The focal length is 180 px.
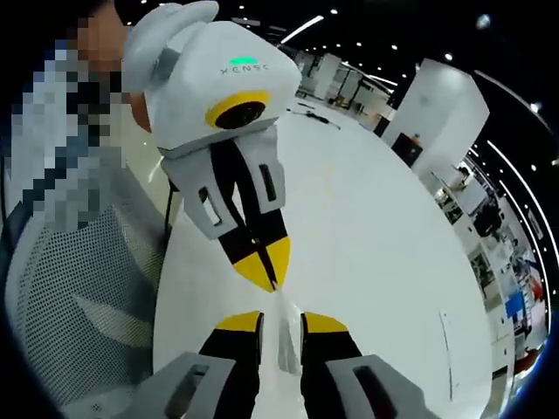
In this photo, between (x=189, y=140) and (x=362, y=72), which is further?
(x=362, y=72)

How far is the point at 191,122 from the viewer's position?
63 millimetres

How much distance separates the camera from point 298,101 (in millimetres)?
1104

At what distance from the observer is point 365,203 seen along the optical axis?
45.3cm

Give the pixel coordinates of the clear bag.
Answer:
(286, 336)

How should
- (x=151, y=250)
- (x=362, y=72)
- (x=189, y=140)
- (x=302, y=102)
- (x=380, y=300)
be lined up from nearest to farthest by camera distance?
(x=189, y=140), (x=151, y=250), (x=380, y=300), (x=302, y=102), (x=362, y=72)

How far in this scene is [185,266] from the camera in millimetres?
213

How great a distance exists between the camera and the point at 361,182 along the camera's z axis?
0.532 m

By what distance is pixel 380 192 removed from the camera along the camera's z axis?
1.762ft

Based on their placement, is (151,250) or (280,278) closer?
(280,278)

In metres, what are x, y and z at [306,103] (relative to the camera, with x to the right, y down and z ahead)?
(0.184, -0.864, 1.147)

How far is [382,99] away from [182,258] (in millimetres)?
6105

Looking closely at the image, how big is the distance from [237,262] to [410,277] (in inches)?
15.66

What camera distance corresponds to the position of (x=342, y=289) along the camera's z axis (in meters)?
0.266

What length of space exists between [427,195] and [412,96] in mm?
2024

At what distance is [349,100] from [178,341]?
239.63 inches

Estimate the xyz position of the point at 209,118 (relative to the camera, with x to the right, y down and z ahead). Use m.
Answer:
(-0.030, -0.042, 0.063)

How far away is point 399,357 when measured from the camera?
0.200 m
